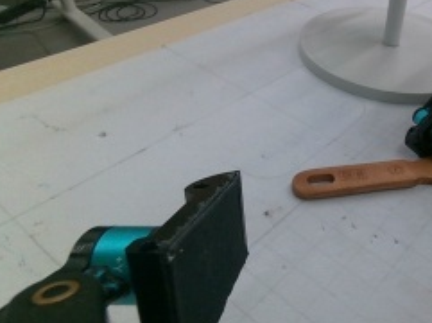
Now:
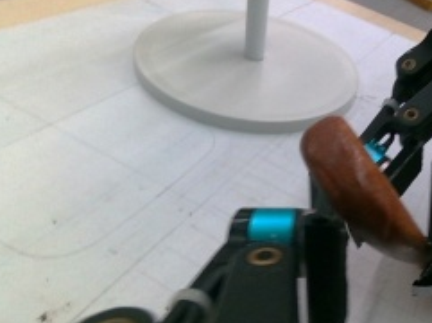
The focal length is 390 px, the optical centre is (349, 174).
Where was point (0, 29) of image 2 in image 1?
[209, 29]
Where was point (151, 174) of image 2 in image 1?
[322, 130]
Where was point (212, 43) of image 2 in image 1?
[357, 34]
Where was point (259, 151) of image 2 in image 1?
[400, 117]
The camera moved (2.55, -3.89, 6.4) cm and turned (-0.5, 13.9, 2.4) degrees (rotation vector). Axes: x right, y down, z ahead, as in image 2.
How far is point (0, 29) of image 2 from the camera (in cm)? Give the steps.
In image 1: (209, 29)
Lens distortion: small
Corrected for the turn = (209, 29) rotated by (0.5, -13.9, -2.4) degrees = (81, 14)
Shift in x = 81 − 0 = 81 px
Pixels from centre = 81 − 349 = -268 px
Depth = (focal length × move right − pixels from centre × move ahead) / shift = (390 × 2.55 − (-268) × 6.4) / 81 = (994.5 − (-1715.2)) / 81 = 2709.7 / 81 = 33.5 cm
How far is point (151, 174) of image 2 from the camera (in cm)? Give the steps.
In image 1: (322, 130)
Lens distortion: small
Corrected for the turn = (322, 130) rotated by (0.5, -13.9, -2.4) degrees = (221, 128)
Shift in x = 221 − 151 = 70 px
Pixels from centre = 221 − 349 = -128 px
Depth = (focal length × move right − pixels from centre × move ahead) / shift = (390 × 2.55 − (-128) × 6.4) / 70 = (994.5 − (-819.2)) / 70 = 1813.7 / 70 = 25.9 cm
